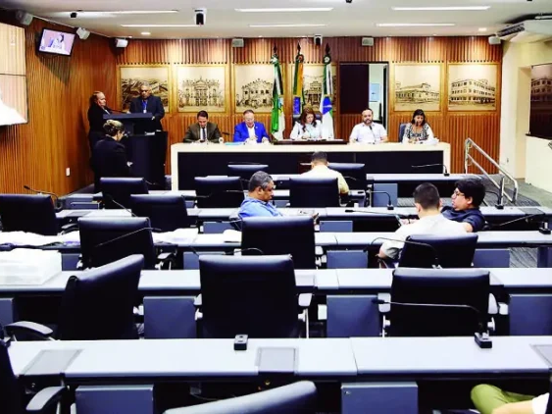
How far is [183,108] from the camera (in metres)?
16.1

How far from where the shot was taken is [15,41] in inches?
423

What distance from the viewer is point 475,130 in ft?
52.1

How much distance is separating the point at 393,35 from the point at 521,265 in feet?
29.4

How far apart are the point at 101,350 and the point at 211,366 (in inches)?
20.0

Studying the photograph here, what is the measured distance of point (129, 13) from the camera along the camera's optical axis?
11291 millimetres

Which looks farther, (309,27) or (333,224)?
(309,27)

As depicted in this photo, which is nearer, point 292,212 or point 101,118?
point 292,212

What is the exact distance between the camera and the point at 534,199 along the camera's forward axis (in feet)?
38.0

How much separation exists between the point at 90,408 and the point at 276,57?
38.5 feet

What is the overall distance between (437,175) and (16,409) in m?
8.17

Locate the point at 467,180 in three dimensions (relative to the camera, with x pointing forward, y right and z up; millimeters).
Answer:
(5731, 1437, 203)

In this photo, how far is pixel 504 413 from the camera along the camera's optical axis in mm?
2621

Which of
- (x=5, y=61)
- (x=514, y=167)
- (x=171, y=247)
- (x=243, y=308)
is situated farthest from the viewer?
(x=514, y=167)

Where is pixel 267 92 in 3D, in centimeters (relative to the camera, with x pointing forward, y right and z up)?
(1608, -18, 239)

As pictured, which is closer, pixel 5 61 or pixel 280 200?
pixel 280 200

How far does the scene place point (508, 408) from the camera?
2619 mm

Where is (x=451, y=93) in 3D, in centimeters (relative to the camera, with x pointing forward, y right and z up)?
(1585, 364, 235)

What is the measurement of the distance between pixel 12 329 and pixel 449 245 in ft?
8.13

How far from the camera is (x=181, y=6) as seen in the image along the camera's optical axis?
10.5 metres

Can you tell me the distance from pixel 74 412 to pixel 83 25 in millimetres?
11125

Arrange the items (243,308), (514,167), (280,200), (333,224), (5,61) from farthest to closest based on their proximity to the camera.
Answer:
(514,167), (5,61), (280,200), (333,224), (243,308)

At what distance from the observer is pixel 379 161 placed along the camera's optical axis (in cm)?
1180
